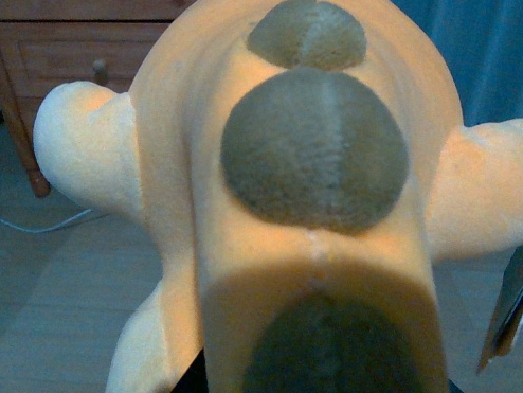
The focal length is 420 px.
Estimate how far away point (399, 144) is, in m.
0.06
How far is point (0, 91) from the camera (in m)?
0.79
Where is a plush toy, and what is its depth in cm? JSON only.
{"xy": [291, 154], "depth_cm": 5.5}
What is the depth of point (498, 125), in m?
0.13
